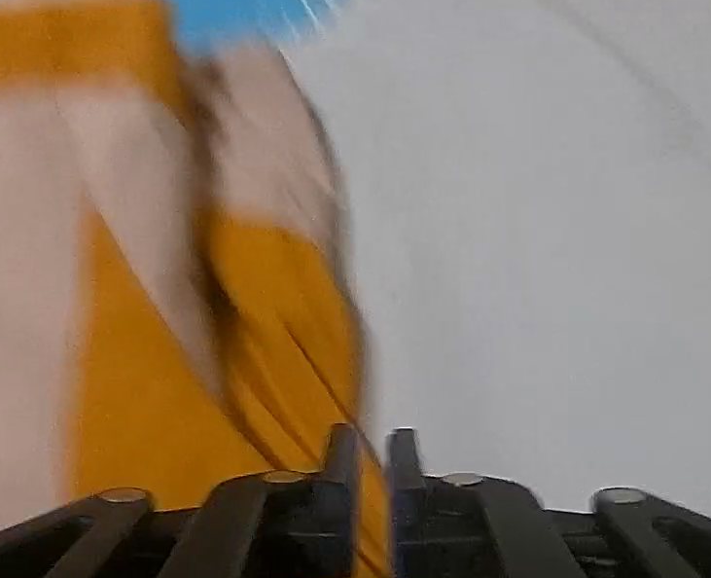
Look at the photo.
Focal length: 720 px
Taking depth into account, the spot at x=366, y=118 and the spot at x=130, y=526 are 0.283 m apart.
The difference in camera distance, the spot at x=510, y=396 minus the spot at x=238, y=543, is 0.165 m.
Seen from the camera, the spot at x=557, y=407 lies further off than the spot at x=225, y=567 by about 0.165 m.
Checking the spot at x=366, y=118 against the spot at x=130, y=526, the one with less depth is the spot at x=130, y=526.
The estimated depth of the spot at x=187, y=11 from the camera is 0.441 m.
